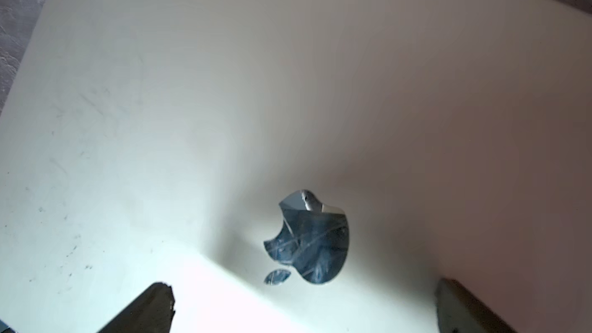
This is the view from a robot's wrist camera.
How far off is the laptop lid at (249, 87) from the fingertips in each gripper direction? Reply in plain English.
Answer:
Shift 2.1 cm to the left, 5.3 cm up and 4.9 cm forward.
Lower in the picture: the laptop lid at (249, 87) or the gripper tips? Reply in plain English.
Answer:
The gripper tips are lower in the picture.
